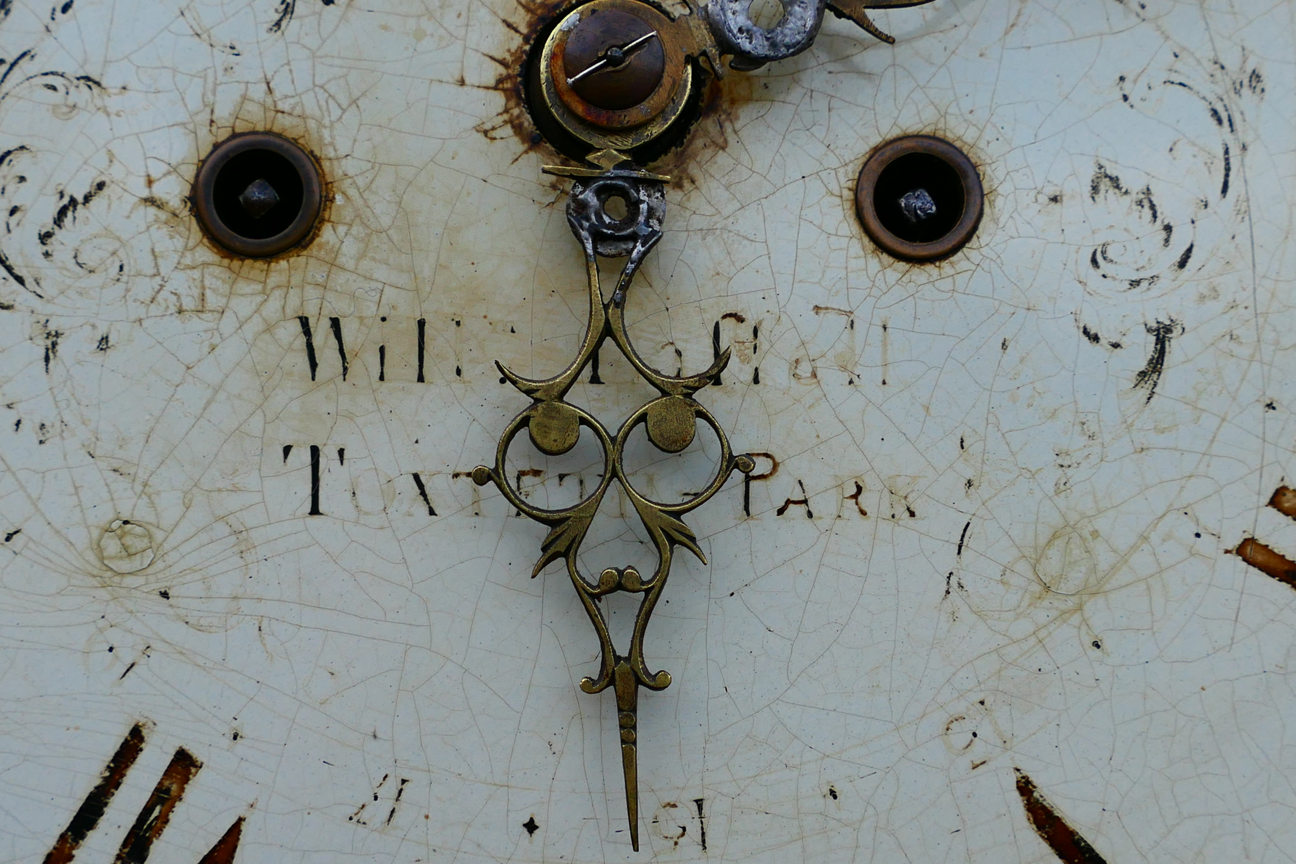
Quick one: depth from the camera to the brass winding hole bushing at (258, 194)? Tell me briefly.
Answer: It's roughly 16.8 centimetres from the lens.
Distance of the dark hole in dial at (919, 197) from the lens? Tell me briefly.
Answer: About 17.4 centimetres.
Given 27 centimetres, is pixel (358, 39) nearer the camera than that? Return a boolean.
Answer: True
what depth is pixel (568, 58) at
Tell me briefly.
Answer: It's roughly 16.5 centimetres from the lens.
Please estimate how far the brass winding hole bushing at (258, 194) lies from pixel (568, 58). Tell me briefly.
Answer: 3.3 centimetres
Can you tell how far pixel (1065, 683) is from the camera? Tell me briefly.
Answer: The camera is 17.0 centimetres from pixel (1065, 683).
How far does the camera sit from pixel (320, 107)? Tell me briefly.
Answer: It's 16.9 centimetres away.
